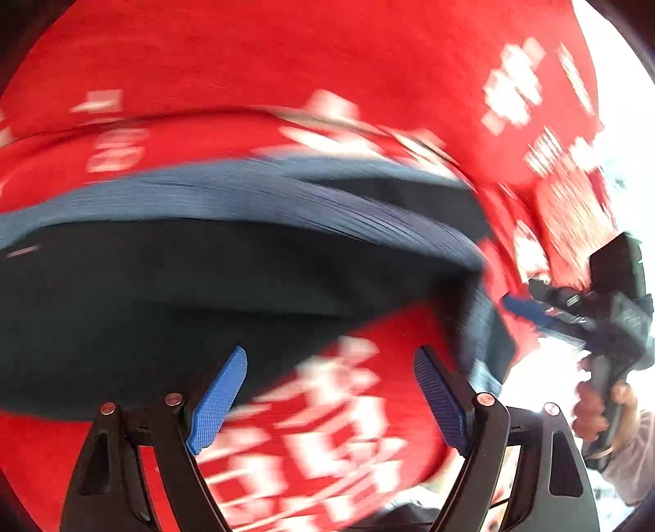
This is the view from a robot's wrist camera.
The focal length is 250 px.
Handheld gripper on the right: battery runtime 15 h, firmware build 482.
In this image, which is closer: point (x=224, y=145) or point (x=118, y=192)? point (x=118, y=192)
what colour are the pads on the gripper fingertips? The fingertip pads are blue.
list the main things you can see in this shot A dark garment on patterned fabric, gripper jaws in front, and a hand holding another gripper device at the right.
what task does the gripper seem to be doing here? handling or folding clothing
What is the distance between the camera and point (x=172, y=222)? 150 millimetres
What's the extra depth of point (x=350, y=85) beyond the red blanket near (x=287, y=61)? 45 millimetres
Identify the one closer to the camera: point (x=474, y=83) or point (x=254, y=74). point (x=254, y=74)
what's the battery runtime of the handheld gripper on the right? Its battery runtime is 15 h.
